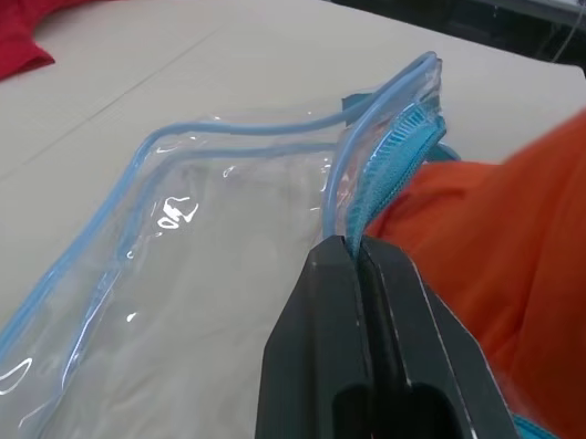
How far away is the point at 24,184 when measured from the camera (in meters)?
0.244

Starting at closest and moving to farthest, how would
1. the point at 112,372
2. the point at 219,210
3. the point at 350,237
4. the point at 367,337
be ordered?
the point at 367,337
the point at 350,237
the point at 112,372
the point at 219,210

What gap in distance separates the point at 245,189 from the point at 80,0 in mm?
333

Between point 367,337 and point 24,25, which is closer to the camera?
point 367,337

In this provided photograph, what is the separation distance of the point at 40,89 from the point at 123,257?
19.7 centimetres

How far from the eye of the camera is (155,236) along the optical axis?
0.711 feet

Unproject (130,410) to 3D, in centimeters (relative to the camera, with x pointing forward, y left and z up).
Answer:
(16.0, 6.0, -7.0)

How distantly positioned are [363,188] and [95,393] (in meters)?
0.130

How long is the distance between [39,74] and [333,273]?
35.4cm

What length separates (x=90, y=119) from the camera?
0.302 m

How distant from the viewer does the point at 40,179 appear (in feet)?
0.816

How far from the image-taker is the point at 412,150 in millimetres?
110

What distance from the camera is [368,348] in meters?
0.061

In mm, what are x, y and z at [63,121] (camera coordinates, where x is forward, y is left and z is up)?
(297, 155, 67)

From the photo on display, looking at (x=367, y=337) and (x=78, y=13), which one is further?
(x=78, y=13)

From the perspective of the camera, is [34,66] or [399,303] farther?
[34,66]

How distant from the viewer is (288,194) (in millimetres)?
256

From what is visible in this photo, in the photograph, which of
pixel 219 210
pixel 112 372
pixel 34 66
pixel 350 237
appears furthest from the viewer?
pixel 34 66

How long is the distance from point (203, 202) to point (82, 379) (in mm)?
107

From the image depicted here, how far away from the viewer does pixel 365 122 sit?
11.2 centimetres

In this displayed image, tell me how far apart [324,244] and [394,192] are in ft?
0.092

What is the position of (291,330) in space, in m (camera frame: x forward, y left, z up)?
(0.067, 0.000, -0.017)

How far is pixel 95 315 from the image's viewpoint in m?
0.182
